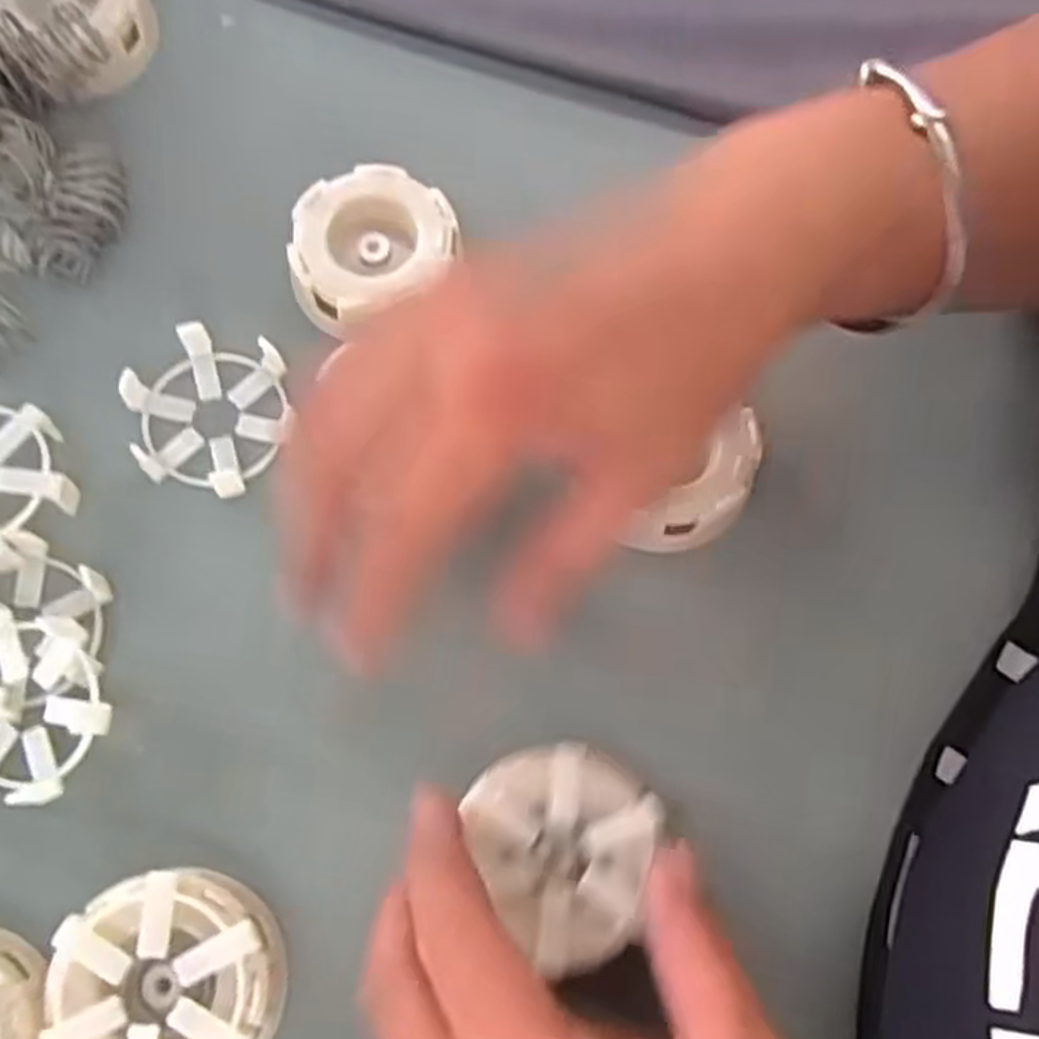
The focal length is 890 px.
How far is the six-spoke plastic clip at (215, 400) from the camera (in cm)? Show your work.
Opposite edges: (202, 322), (202, 489)
Real size ≈ 5.8 cm
Size in the image = 489 - 322 = 167 px
Depth = focal length * real size / size in the image = 890 * 5.8 / 167 = 30.9 cm
